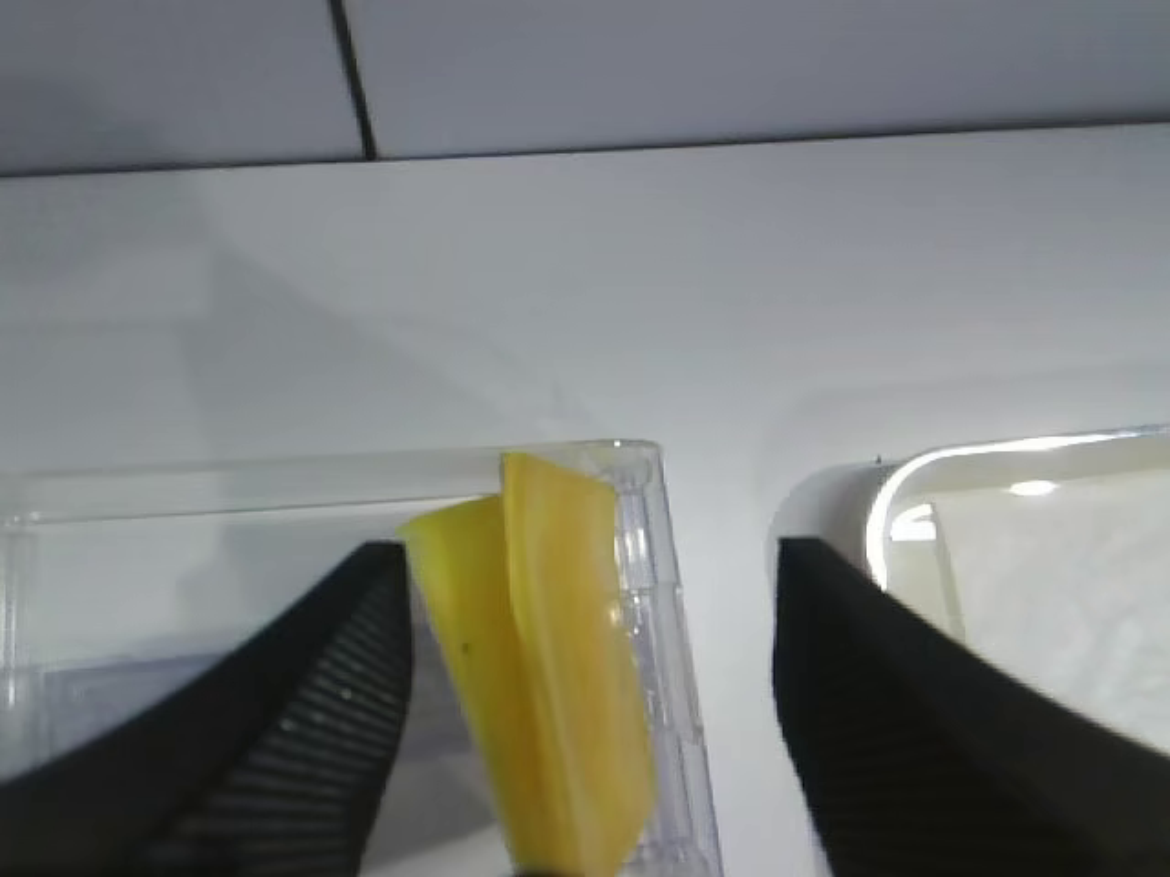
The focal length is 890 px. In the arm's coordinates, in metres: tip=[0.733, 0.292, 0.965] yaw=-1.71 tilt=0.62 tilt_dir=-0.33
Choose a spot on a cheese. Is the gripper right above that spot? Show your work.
Cheese: at (558, 676)
Where the gripper would land: (549, 606)
Gap right in the picture: about 0.002 m
Gap up in the picture: about -0.015 m
Picture right, in the arm's axes = (cos(yaw), sin(yaw)) = (cos(-1.71), sin(-1.71)) = (-0.139, -0.990)
Picture up, in the arm's axes = (-sin(yaw), cos(yaw)) = (0.990, -0.139)
Move = gap right * picture right + gap up * picture up = 0.002 * (-0.139, -0.990) + (-0.015) * (0.990, -0.139) = (-0.015, 0.000) m
New position = tip + move = (0.733, 0.292) + (-0.015, 0.000) = (0.718, 0.292) m
Length of the move = sqrt((-0.015)^2 + 0.000^2) = 0.015 m
Lined up (within 0.02 m)? 0.015 < 0.02, so yes
